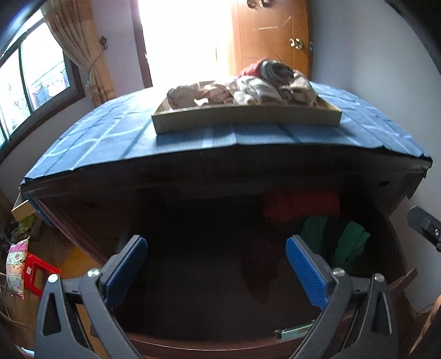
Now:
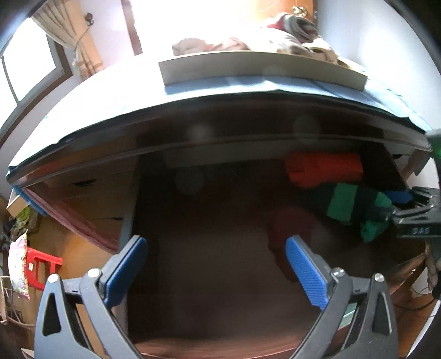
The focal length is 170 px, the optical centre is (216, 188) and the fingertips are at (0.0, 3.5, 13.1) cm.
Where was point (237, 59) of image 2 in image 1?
[213, 114]
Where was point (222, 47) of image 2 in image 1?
[210, 94]
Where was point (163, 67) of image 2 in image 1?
[155, 120]
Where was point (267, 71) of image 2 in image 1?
[239, 121]
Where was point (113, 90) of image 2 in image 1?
[118, 130]
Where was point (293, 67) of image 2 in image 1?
[263, 116]
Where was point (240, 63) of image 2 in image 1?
[216, 116]
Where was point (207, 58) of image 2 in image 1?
[189, 113]
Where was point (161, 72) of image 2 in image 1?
[153, 124]
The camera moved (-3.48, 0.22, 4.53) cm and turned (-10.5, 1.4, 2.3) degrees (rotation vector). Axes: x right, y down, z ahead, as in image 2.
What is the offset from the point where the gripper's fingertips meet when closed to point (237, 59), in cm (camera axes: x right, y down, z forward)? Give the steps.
Match in image 1: (213, 114)
Lens distortion: too large to triangulate
Depth by eye ≈ 14.1 cm
Right of the camera ≈ 2.2 cm
Down from the camera ≈ -13.7 cm
Offset = (right, down, depth) - fingertips = (2.2, -13.7, 14.1) - (0.0, 3.5, 13.1) = (2.2, -17.2, 1.0) cm
Between the fingers? no
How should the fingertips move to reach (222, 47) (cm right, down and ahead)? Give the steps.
Match in image 1: (210, 94)
Lens distortion: too large to triangulate
Depth by eye ≈ 19.7 cm
Right of the camera ≈ 1.0 cm
Down from the camera ≈ -22.2 cm
Offset = (right, down, depth) - fingertips = (1.0, -22.2, 19.7) - (0.0, 3.5, 13.1) = (1.0, -25.7, 6.6) cm
Between the fingers? no
